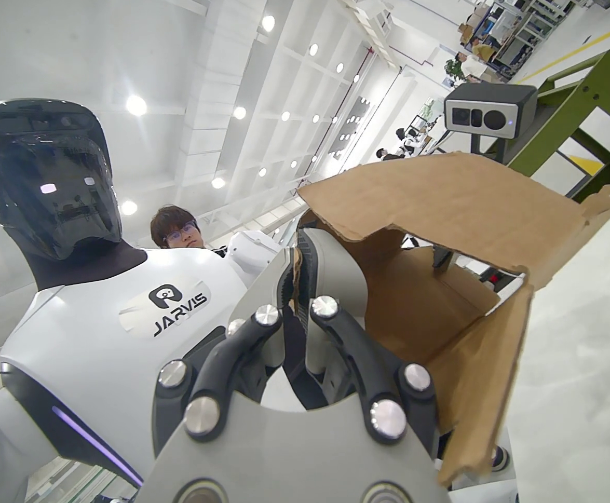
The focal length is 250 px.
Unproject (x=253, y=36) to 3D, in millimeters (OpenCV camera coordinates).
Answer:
(-749, -3078, 3323)

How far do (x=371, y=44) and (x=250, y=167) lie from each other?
4.219 m

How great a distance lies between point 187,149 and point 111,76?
1.230 meters

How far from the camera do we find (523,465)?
0.315 meters

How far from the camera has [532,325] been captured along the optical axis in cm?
45.1

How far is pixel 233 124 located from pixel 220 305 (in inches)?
178.76

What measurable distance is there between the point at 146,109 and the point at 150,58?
571mm

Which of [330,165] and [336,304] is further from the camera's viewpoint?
[330,165]

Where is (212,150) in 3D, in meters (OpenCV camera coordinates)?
(-1.529, -1.644, 3.928)

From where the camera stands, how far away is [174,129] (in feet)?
11.306

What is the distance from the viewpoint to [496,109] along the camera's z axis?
186mm

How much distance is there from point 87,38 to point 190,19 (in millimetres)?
1243

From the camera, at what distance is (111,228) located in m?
0.378

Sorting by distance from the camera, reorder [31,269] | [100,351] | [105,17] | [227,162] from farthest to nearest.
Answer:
[227,162] > [105,17] > [31,269] > [100,351]

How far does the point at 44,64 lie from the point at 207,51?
1777 mm

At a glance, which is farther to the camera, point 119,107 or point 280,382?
point 119,107

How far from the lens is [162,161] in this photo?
355.0cm

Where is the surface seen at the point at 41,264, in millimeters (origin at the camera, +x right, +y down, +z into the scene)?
(-360, 19, 316)

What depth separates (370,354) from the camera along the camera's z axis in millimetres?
71

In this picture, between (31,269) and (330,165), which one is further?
(330,165)

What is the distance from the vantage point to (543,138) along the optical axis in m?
0.508

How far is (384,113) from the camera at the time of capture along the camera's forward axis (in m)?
5.865

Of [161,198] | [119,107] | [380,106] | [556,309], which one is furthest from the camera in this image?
[380,106]
